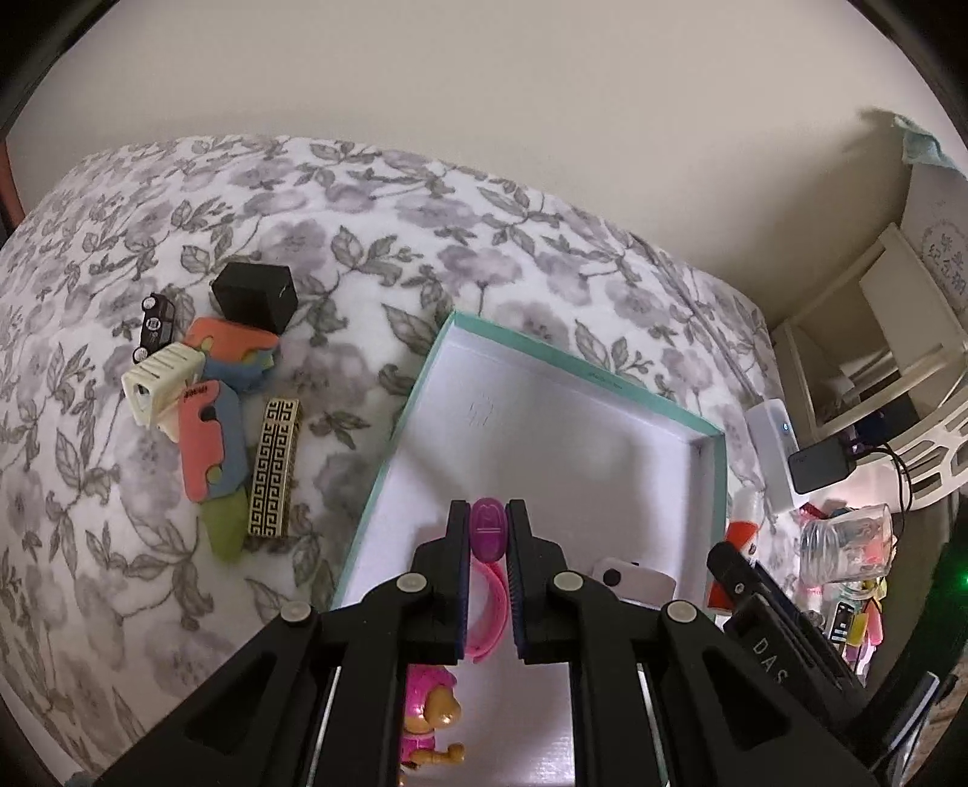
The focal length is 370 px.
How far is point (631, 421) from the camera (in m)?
0.265
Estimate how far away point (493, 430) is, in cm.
23.3
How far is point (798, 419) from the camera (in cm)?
37.9
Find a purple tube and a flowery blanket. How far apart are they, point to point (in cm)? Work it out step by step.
Purple tube: pixel (489, 523), depth ≈ 11.3 cm
Flowery blanket: pixel (542, 261), depth ≈ 31.5 cm
Offset across the image ≈ 18.2 cm
Depth offset = 31.5 - 11.3 = 20.2 cm
Straight-line distance = √(offset across the image² + depth offset²) = √(18.2² + 20.2²) = 27.2 cm
